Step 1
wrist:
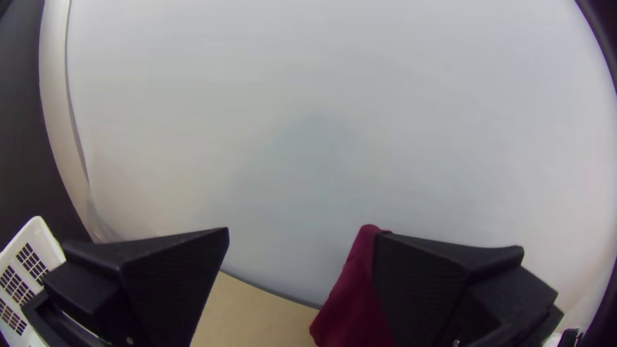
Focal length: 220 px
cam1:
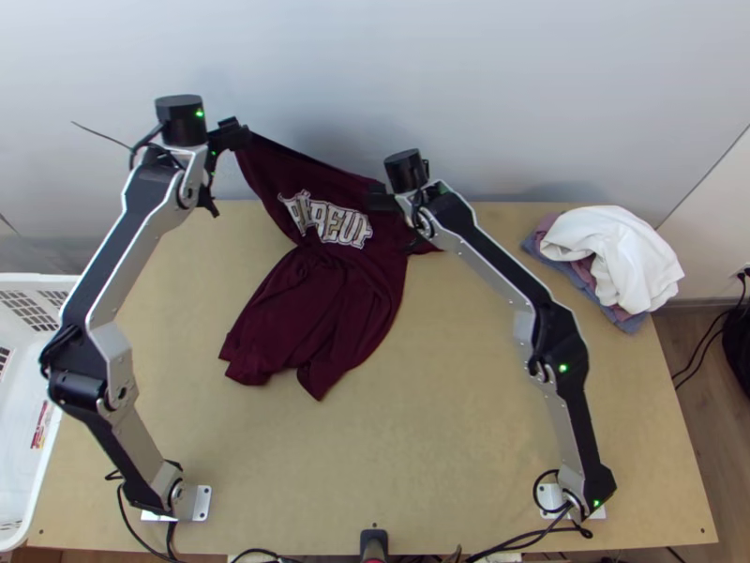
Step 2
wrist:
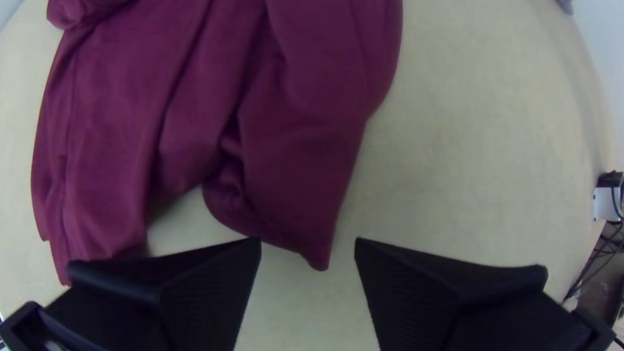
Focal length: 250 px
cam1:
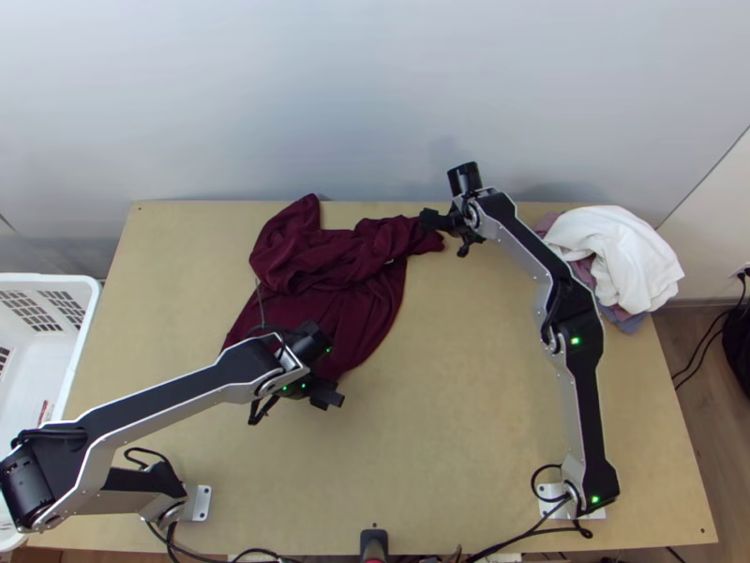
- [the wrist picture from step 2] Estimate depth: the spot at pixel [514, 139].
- Approximately 17.2cm.
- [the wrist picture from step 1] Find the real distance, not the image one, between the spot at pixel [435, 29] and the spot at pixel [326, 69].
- About 11.9cm apart.
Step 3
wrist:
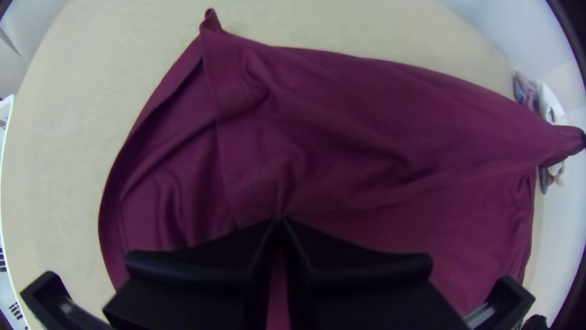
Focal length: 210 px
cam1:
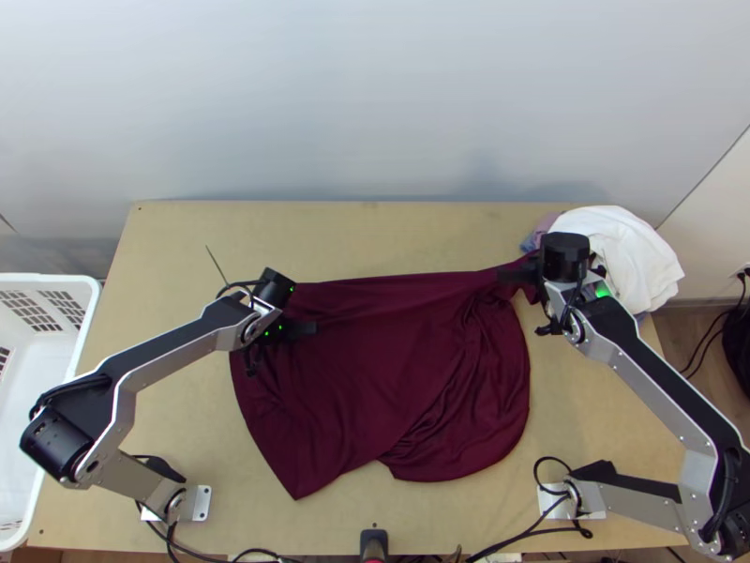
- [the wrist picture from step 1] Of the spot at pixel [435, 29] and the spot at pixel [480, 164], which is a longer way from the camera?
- Farther: the spot at pixel [480, 164]
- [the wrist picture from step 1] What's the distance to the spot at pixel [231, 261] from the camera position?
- It's about 38.1cm away.
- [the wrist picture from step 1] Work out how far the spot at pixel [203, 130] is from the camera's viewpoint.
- Depth: 26.3cm.
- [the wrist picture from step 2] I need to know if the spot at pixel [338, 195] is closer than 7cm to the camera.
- No
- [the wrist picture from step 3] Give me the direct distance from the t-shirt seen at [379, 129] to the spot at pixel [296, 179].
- About 7.0cm, straight-line.
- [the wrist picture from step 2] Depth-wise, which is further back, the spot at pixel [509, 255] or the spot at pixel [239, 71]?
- the spot at pixel [509, 255]
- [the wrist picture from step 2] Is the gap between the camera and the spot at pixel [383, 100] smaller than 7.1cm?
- No
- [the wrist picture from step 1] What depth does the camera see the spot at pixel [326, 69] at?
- Estimated at 19.3cm.
